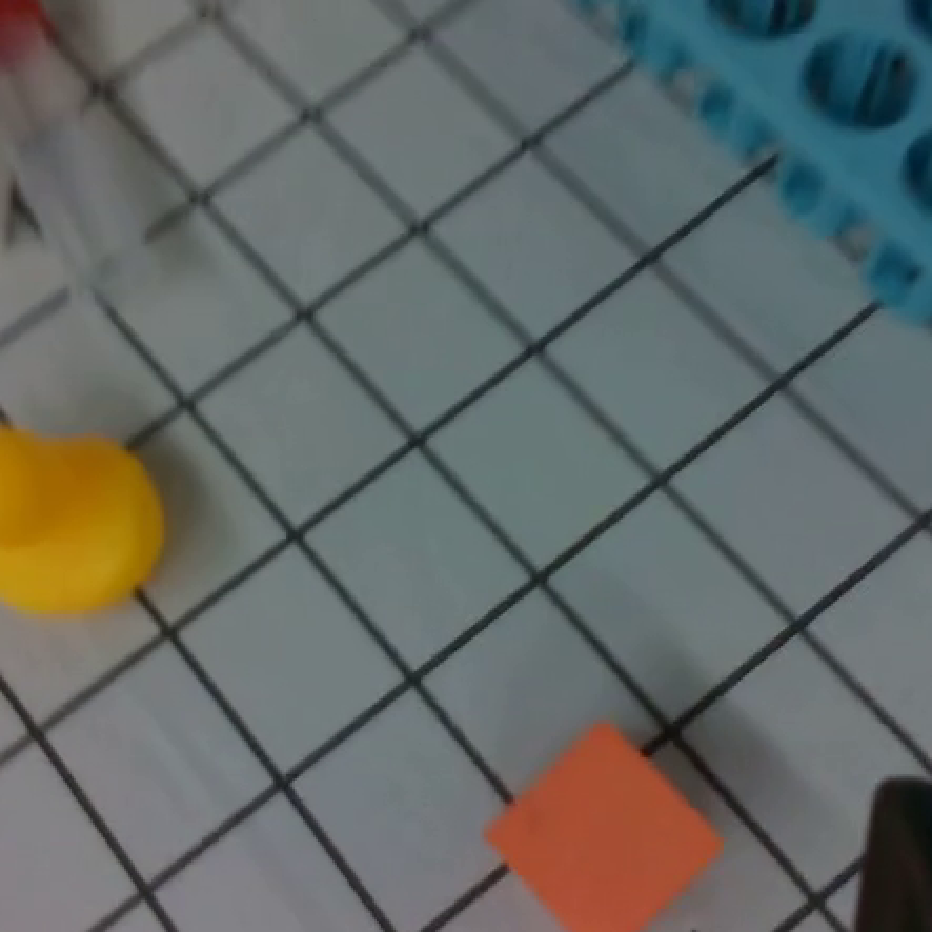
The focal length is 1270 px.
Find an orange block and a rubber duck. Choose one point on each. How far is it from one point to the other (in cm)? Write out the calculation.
Orange block: pixel (602, 836), depth ≈ 27.0 cm
Rubber duck: pixel (59, 516), depth ≈ 30.7 cm
Difference in the image plane ≈ 14.3 cm
Depth difference = 30.7 - 27.0 = 3.7 cm
Total distance = sqrt(difference in the image plane^2 + depth difference^2) = sqrt(14.3^2 + 3.7^2) = 14.8 cm
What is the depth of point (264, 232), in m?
0.362
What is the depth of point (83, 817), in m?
0.316
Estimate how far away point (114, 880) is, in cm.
31.1
